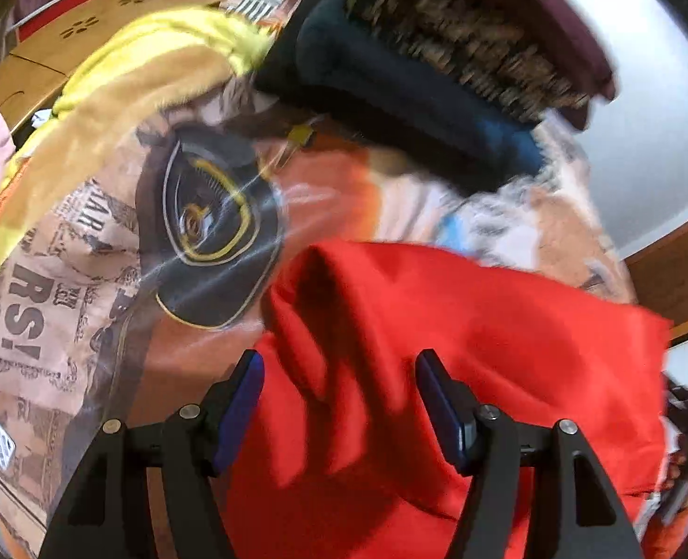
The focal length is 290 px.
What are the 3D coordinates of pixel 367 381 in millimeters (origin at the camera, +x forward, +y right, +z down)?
(115, 10, 42)

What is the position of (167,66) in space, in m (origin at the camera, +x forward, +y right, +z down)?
(0.134, -0.125, -0.152)

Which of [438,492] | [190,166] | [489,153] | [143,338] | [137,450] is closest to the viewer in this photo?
[137,450]

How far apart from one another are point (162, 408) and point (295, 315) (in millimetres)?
95

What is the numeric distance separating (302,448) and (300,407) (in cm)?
1.9

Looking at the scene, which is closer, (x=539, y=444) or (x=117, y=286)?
(x=539, y=444)

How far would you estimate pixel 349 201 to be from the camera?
20.5 cm

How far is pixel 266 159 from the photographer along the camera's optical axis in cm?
19.7

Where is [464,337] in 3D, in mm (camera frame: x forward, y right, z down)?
(129, 58, 27)

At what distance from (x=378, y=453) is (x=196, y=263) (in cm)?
14.6

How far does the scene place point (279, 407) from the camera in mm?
121

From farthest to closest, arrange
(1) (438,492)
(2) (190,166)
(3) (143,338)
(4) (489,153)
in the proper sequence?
(4) (489,153) → (2) (190,166) → (3) (143,338) → (1) (438,492)

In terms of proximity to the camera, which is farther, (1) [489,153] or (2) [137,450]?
(1) [489,153]

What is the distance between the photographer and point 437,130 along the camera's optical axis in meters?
0.21

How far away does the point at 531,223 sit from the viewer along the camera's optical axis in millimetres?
234

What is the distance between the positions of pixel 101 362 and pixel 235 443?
0.387ft

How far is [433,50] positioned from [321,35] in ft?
0.27

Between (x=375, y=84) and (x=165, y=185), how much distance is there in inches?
6.47

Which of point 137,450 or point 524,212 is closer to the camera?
point 137,450

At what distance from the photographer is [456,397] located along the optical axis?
81 mm

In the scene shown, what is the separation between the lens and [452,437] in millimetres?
70

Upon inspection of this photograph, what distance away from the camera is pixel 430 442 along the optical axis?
0.10 metres

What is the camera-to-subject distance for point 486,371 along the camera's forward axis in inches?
4.62
